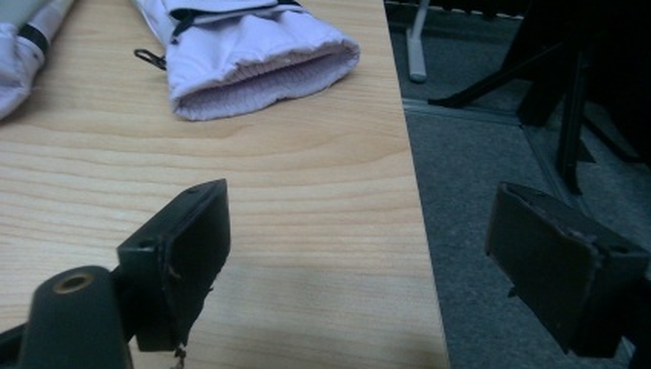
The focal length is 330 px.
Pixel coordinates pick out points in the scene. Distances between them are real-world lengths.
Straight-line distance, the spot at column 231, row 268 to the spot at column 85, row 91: 15.7 cm.
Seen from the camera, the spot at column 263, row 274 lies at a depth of 12.6 cm.
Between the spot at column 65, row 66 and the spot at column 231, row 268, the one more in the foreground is the spot at column 231, row 268.
